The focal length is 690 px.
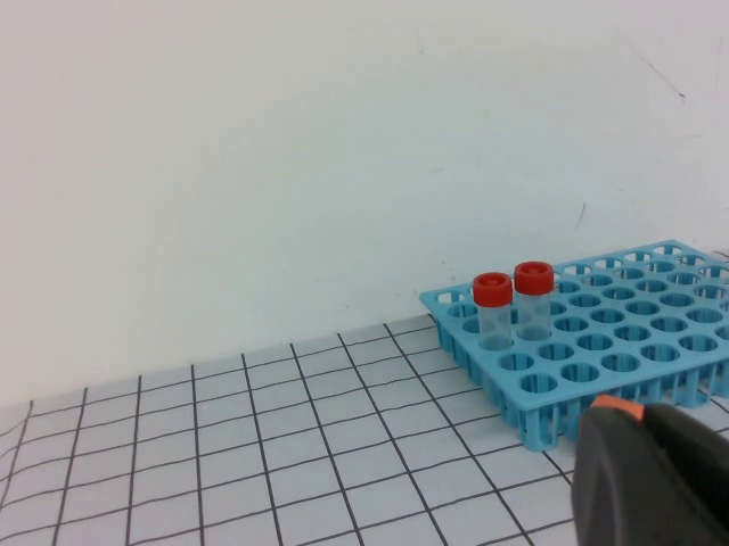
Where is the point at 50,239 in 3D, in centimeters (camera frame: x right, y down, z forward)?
(-26.8, -3.4, 59.3)

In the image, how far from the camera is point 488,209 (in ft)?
2.299

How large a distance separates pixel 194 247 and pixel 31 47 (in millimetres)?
203

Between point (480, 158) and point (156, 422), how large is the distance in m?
0.384

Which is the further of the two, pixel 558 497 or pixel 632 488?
pixel 558 497

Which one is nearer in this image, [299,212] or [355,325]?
[299,212]

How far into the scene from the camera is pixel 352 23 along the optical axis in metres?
0.597

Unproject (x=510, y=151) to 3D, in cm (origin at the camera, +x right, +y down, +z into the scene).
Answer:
(14.1, -12.6, 68.4)

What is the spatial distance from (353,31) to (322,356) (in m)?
0.295

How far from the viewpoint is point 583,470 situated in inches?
4.41

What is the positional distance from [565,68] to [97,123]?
1.403 feet

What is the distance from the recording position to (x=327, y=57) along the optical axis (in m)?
0.602

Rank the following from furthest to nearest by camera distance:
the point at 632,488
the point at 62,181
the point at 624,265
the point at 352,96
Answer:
the point at 624,265 > the point at 352,96 > the point at 62,181 > the point at 632,488

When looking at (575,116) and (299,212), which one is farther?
(575,116)

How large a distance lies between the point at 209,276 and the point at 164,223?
0.064 meters

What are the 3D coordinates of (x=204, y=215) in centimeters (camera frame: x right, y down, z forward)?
(-14.6, -5.7, 62.2)

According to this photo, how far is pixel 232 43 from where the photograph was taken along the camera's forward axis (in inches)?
22.69

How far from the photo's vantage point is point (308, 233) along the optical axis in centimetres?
65.5

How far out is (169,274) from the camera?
0.632m

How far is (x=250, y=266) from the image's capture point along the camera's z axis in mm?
651

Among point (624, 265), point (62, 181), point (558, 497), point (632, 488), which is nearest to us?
point (632, 488)

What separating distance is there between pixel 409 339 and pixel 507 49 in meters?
0.288

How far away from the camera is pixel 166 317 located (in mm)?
647
